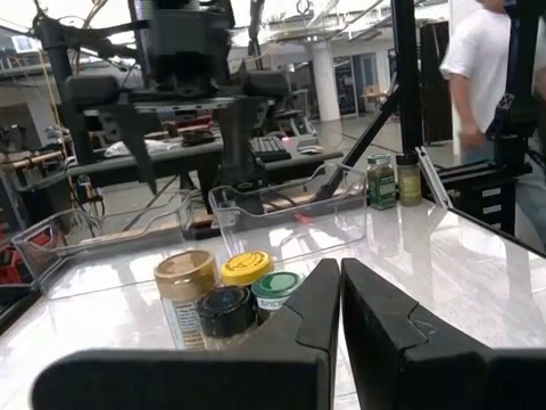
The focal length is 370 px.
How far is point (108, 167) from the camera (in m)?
1.07
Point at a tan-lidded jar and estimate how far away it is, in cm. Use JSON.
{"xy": [184, 273], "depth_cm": 33.4}
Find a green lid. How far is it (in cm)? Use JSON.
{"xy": [278, 284], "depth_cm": 30.1}
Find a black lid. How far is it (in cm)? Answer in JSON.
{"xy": [228, 317], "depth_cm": 27.5}
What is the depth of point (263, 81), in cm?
33.9
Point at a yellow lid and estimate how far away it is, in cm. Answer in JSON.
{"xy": [248, 267], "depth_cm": 33.8}
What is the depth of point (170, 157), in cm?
107.7
